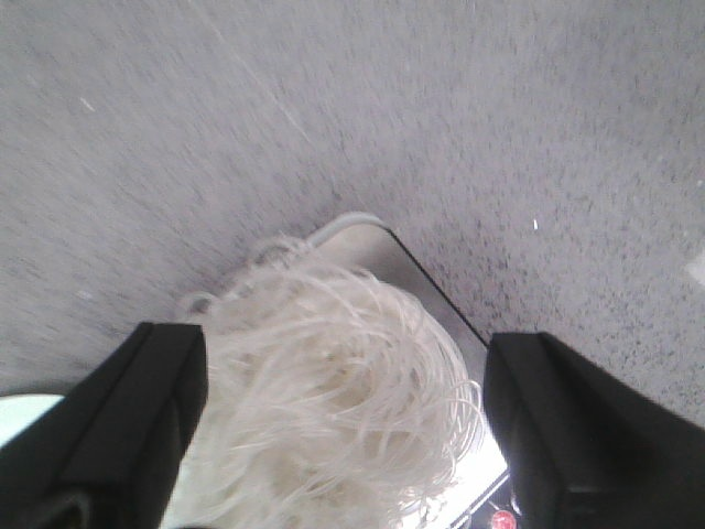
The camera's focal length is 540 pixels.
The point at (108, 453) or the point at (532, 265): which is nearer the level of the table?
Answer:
The point at (532, 265)
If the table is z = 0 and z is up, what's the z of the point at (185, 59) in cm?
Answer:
0.0 cm
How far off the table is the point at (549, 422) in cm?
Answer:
21.4 cm
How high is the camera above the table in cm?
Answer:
29.5 cm
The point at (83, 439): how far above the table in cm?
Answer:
21.2 cm
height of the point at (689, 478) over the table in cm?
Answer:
22.9 cm
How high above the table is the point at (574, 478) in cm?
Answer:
22.3 cm
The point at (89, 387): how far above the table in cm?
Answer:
20.1 cm
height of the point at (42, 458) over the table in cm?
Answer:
21.4 cm
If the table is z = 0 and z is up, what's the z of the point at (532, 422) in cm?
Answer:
21.3 cm
